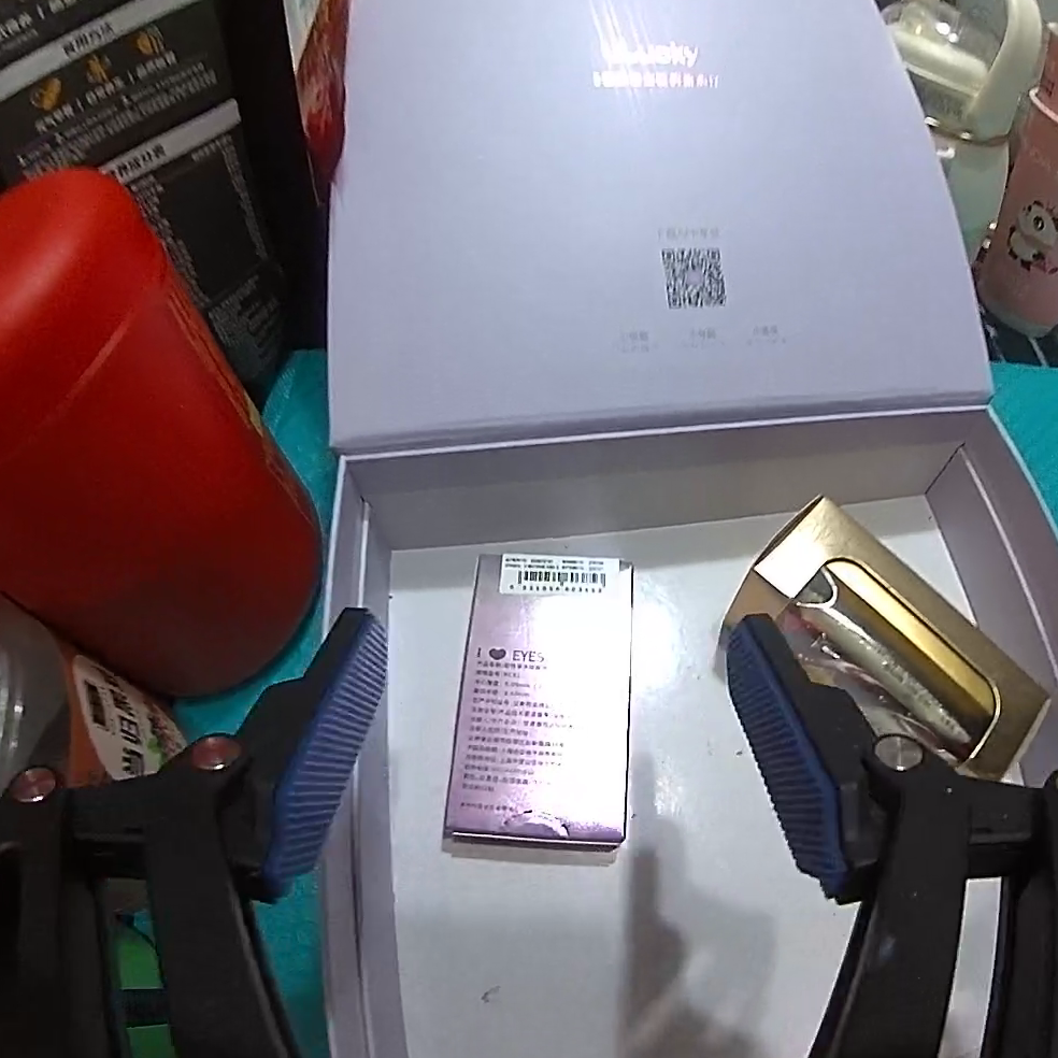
Side to side, the width of the purple box near (543, 709) is about 0.050 meters.
